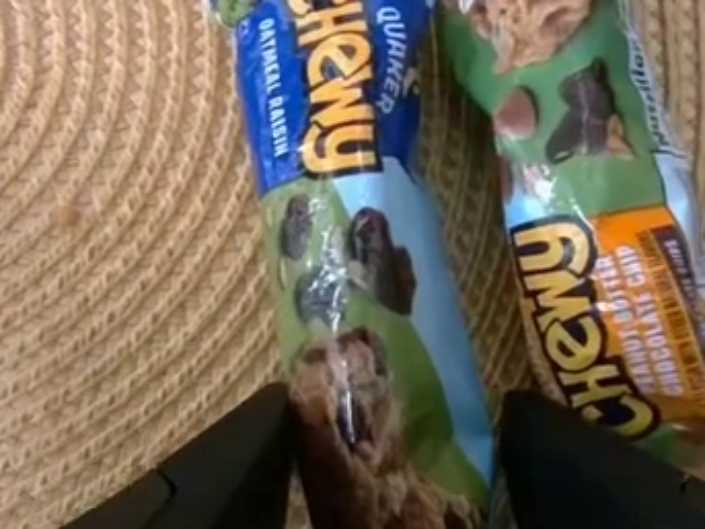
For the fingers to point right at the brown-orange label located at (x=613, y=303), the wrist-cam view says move up.
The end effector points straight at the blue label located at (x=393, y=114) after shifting 4 millimeters left and 49 millimeters up.
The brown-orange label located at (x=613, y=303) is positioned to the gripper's right.
